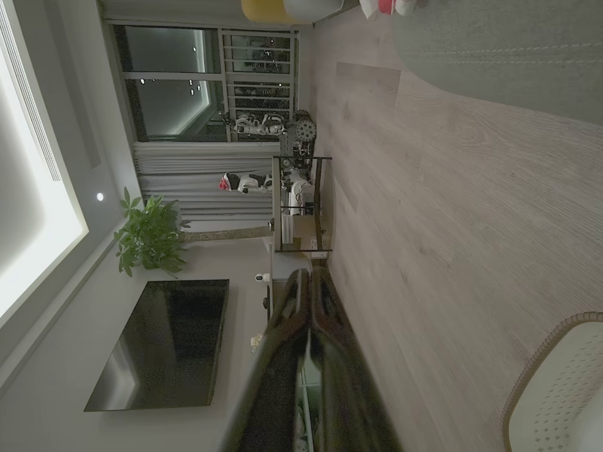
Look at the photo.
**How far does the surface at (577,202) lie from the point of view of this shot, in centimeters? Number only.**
50.7

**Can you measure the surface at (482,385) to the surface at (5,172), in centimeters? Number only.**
373.8

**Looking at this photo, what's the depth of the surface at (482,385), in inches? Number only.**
30.1

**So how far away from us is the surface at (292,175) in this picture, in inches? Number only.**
151.7

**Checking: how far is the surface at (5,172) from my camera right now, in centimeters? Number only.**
277.6

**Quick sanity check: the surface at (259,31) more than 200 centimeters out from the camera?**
Yes

